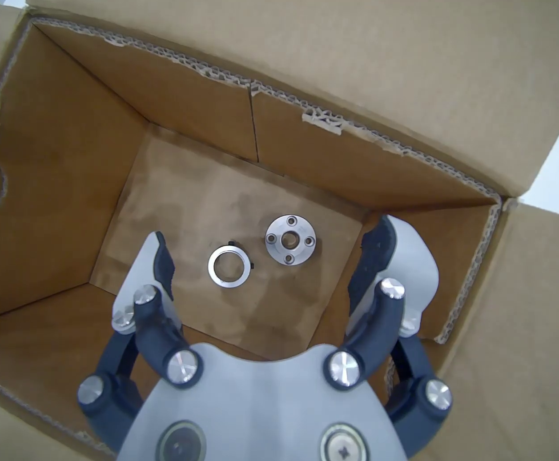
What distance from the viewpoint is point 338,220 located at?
257 millimetres

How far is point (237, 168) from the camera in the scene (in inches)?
9.80

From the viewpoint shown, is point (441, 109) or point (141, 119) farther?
point (141, 119)

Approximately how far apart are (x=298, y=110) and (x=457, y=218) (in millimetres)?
121

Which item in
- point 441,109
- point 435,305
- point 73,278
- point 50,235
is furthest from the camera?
point 73,278

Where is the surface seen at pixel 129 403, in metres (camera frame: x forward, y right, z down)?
(0.060, -0.046, 0.053)

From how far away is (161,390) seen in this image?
0.053m

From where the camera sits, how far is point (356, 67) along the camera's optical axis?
90 millimetres

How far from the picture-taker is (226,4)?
0.085 metres

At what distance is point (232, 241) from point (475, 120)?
8.88 inches

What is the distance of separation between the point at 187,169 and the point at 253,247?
0.123m

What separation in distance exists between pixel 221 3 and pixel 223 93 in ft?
0.129

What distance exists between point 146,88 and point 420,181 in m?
0.201

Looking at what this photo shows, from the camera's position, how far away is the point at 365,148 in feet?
0.381

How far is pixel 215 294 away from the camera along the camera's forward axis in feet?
0.842

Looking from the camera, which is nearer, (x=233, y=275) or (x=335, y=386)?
(x=335, y=386)

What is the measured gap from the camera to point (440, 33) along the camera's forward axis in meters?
0.083

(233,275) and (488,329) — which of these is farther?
(233,275)

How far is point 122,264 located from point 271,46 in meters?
0.281

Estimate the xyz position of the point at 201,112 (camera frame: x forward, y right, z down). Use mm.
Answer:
(157, -61, -91)

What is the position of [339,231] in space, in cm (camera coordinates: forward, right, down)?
(25.8, 7.0, 0.2)

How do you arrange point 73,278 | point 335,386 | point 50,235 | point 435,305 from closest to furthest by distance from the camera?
point 335,386 < point 435,305 < point 50,235 < point 73,278

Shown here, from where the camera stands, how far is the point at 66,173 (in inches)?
6.56
